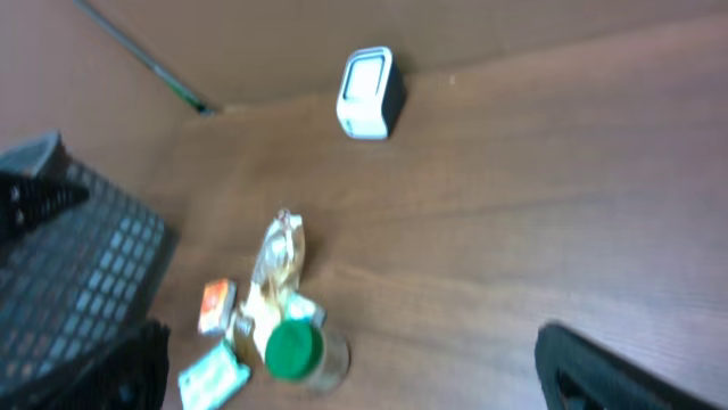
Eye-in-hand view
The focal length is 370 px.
For a straight-on approach to the bottle at (307,351), what lateral and vertical repositioning does the gripper need first (millimeters)?
left: 58 millimetres; down: 234 millimetres
how far do I still have to push forward to be even with the bottle at (307,351)
Report lengths in millimeters.
about 218 millimetres
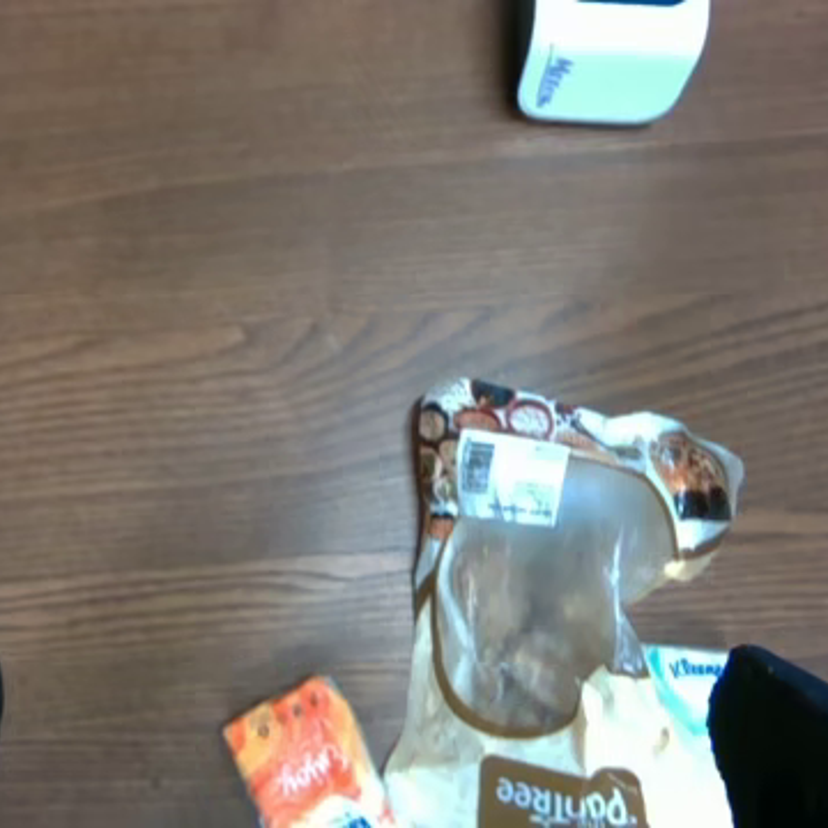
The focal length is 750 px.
For a straight-on approach to the orange packet at (300,750), what lateral and vertical repositioning does the gripper need first (millimeters)?
left: 20 millimetres; down: 198 millimetres
how far do I still have to push forward to be even with the orange packet at (300,750)
Report lengths in millimeters.
about 154 millimetres
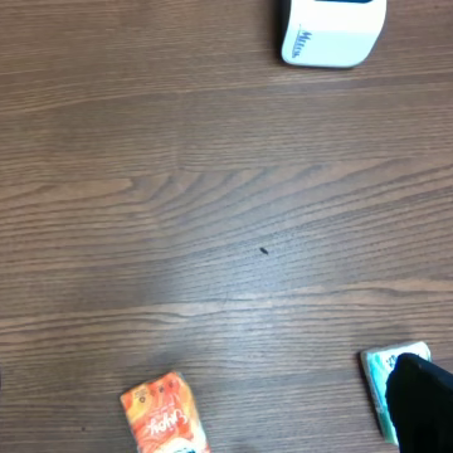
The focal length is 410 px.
For a straight-on approach to the orange packet at (159,402), what lateral and vertical repositioning does the gripper need first (millimeters)?
left: 23 millimetres; down: 194 millimetres
how far do I still have to push forward to be even with the white scanner at (332,27)
Report lengths in millimeters.
about 355 millimetres
